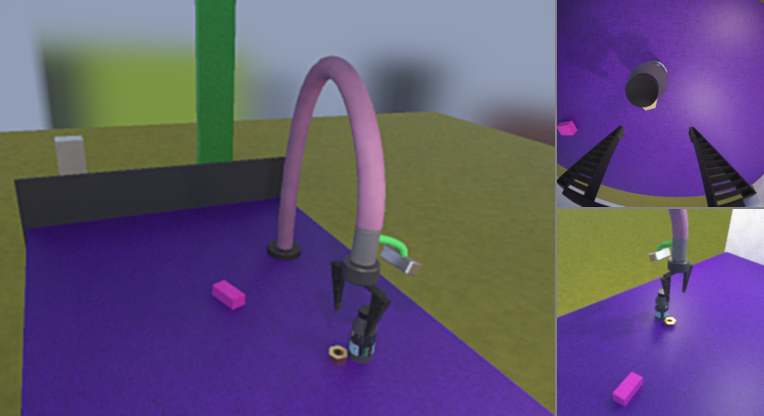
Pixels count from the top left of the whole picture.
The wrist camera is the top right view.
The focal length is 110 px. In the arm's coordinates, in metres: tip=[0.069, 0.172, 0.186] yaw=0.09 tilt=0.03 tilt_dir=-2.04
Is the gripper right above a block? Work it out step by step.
Block: at (567, 128)
Spot straight below the gripper: (660, 97)
Gap right in the image ~ -0.263 m
Gap up in the image ~ -0.082 m
Image right, in the arm's axes = (cos(yaw), sin(yaw)) = (cos(0.09), sin(0.09)) = (0.996, 0.090)
Image up, in the arm's axes = (-sin(yaw), cos(yaw)) = (-0.090, 0.996)
Move = gap right * image right + gap up * image up = -0.263 * (0.996, 0.090) + (-0.082) * (-0.090, 0.996) = (-0.255, -0.105) m
Target = tip + move = (0.069, 0.172) + (-0.255, -0.105) = (-0.186, 0.067) m
Distance to move = sqrt((-0.255)**2 + (-0.105)**2) = 0.276 m
Lined up (within 0.02 m)? 0.276 >= 0.02, so no
